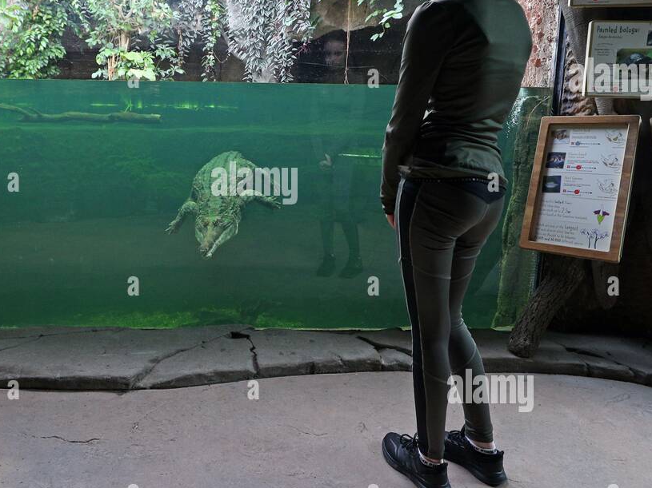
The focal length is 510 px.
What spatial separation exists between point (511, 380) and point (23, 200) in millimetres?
3464

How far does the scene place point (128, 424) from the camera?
2.11 metres

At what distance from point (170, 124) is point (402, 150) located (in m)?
2.79

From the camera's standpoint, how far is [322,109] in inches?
147

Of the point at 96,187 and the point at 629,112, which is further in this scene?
the point at 96,187

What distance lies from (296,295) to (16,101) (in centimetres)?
269

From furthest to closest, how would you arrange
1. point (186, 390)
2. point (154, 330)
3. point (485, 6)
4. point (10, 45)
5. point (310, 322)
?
1. point (10, 45)
2. point (310, 322)
3. point (154, 330)
4. point (186, 390)
5. point (485, 6)

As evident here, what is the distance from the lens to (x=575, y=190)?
9.49 ft

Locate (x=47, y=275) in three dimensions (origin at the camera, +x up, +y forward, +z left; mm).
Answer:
(-240, 3588, 2108)

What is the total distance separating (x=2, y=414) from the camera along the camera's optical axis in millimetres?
2112

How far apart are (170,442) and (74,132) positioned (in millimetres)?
2938

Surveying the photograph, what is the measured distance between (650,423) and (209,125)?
322cm

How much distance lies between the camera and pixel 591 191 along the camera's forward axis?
9.32ft

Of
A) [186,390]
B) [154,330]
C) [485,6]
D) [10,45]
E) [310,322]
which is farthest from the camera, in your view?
[10,45]

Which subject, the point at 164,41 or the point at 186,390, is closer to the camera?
the point at 186,390

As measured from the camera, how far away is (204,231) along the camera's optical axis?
12.0 feet

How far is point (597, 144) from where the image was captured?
9.38ft

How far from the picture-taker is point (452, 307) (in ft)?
5.56

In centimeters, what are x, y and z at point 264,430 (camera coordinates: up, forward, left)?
(-78, 213, 27)

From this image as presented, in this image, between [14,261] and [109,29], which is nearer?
[14,261]

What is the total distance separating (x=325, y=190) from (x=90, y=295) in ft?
6.49

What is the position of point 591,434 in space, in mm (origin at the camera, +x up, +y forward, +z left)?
(-781, 2315, -1075)

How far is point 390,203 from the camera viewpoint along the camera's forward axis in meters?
1.58
